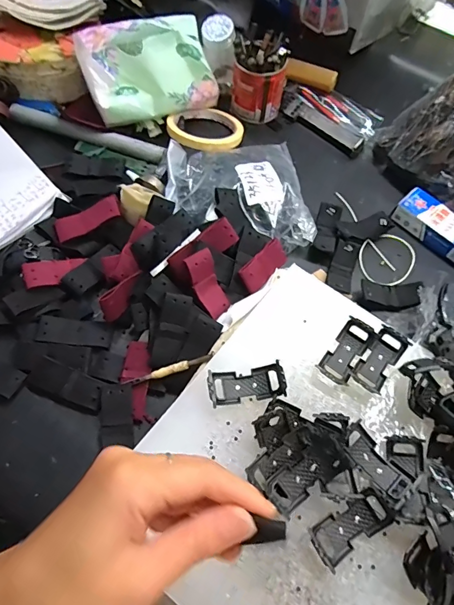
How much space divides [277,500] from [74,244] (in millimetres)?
304

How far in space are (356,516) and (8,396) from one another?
0.945 feet

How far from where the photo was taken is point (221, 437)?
0.965ft

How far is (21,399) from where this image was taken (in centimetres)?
33.8

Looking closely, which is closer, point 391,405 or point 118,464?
point 118,464

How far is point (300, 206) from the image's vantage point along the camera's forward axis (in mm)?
421

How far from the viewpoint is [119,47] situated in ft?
1.42

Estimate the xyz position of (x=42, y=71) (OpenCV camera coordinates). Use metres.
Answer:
(-0.222, -0.278, 0.479)

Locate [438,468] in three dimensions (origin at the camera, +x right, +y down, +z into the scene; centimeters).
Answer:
(15.0, 11.8, 28.3)

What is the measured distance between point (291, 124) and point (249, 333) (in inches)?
12.99

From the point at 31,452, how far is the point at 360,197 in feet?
1.42

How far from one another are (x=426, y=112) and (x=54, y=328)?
457mm

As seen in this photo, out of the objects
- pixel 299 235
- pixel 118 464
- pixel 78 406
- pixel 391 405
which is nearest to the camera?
pixel 118 464

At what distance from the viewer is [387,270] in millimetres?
429

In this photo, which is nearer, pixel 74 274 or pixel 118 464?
pixel 118 464

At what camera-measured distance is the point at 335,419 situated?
0.968 feet

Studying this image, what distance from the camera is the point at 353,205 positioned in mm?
468

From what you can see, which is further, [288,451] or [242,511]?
[288,451]

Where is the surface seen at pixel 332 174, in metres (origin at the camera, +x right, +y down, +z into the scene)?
(0.131, -0.159, 0.493)

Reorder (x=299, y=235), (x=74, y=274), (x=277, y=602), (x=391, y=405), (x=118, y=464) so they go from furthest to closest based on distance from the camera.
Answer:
1. (x=299, y=235)
2. (x=74, y=274)
3. (x=391, y=405)
4. (x=277, y=602)
5. (x=118, y=464)

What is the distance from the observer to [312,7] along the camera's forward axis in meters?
0.47

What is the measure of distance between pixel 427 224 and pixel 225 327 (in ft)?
0.85

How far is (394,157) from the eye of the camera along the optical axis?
471mm
